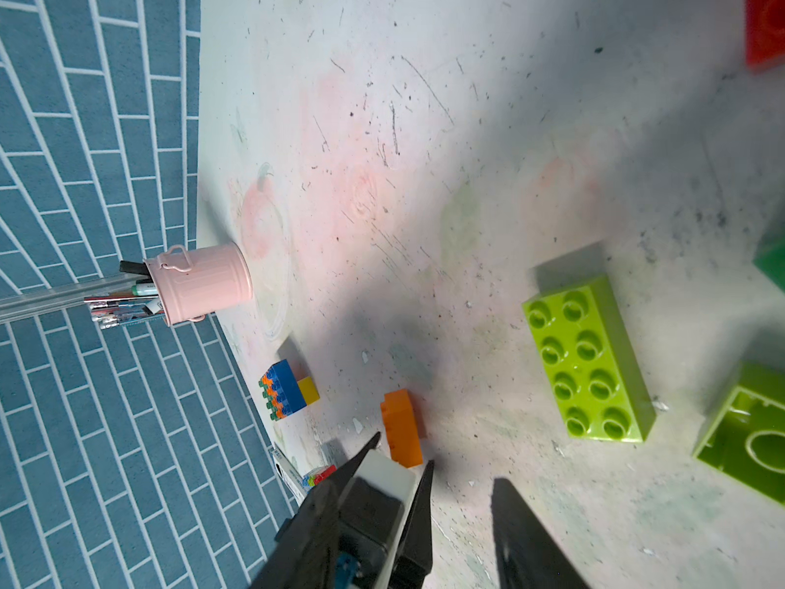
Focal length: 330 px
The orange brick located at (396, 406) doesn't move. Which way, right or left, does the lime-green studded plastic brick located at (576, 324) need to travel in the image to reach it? left
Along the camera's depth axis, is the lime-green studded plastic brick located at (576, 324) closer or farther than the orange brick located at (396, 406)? closer
